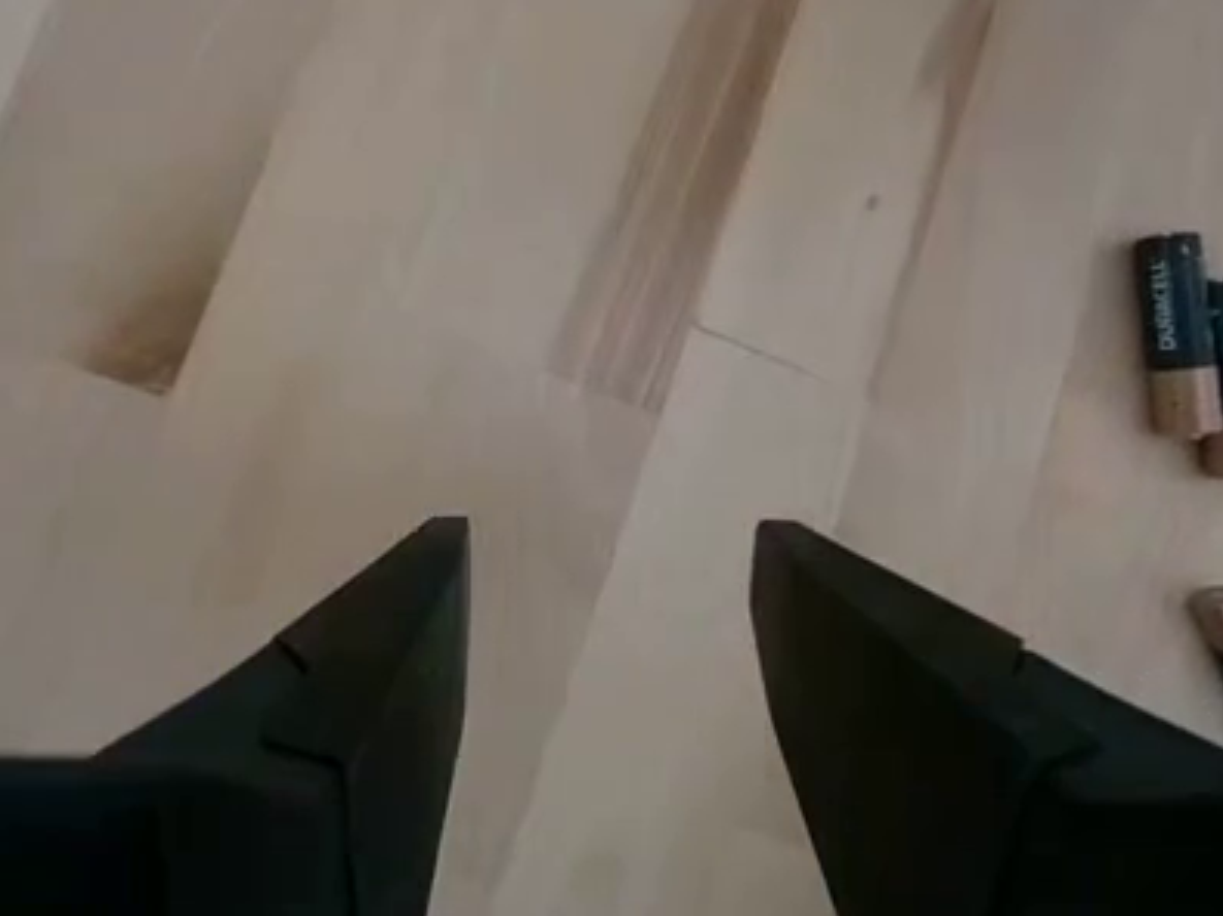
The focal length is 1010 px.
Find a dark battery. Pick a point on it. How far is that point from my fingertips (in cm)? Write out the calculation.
Where the fingertips would meet: at (620, 549), depth ≈ 10.9 cm
Dark battery: at (1181, 366), depth ≈ 23.6 cm
Ahead = object depth − fingertip depth = 23.6 − 10.9 = 12.7 cm
Right of the fingertips ≈ 14.6 cm
Down from the fingertips ≈ -2.1 cm
Total distance = √(ahead² + right² + down²) = √(12.7² + 14.6² + (-2.1)²) = 19.5 cm
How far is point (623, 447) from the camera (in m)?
0.212
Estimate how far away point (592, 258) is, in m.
0.212
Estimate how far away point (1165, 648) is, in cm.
24.3
